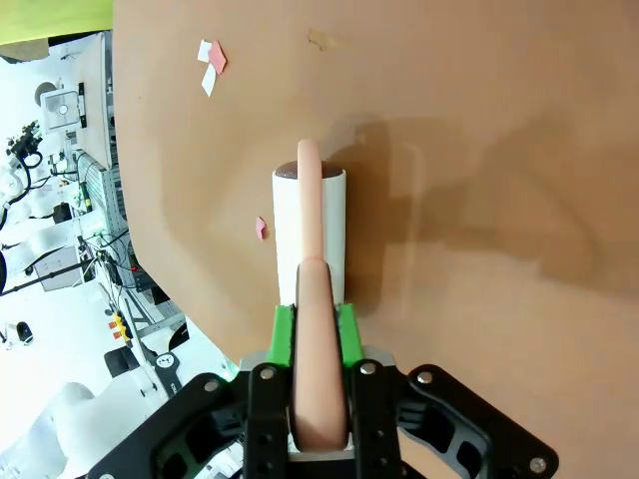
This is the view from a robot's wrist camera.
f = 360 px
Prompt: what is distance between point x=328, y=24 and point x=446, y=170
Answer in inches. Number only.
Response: 4.6

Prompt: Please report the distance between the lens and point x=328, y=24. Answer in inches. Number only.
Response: 7.6

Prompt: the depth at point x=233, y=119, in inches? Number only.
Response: 11.7

